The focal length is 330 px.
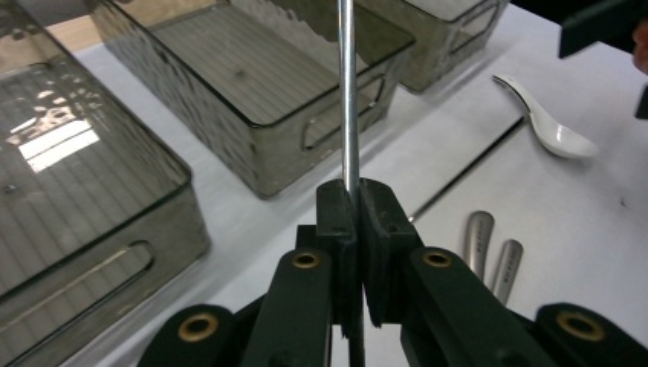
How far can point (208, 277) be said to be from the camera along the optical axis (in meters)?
0.205

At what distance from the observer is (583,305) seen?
0.714 ft

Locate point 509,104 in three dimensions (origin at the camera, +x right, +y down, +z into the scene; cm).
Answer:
(19.1, -8.0, 33.6)

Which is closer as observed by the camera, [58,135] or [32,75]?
[58,135]

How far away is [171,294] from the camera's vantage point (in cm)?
19.7

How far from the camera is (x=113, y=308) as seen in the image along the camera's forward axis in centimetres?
17.1

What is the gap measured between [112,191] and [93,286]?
0.068m

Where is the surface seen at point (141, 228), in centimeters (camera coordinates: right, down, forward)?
(-8.1, 2.1, 14.8)

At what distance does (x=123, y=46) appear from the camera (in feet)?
0.924

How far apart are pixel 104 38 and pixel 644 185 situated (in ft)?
1.670

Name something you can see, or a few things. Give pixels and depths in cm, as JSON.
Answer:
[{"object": "white spoon", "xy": [547, 121], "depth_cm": 32.1}]

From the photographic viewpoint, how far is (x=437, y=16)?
0.948ft

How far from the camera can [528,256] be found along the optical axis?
0.235 m

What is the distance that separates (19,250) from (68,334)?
8.4 cm

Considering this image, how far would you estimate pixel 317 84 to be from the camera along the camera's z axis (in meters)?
0.320

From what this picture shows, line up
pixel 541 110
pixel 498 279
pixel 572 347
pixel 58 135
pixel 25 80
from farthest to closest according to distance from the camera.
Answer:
pixel 541 110 → pixel 25 80 → pixel 58 135 → pixel 498 279 → pixel 572 347

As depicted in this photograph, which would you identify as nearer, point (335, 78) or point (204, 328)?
point (204, 328)

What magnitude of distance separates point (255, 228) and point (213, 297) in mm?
51
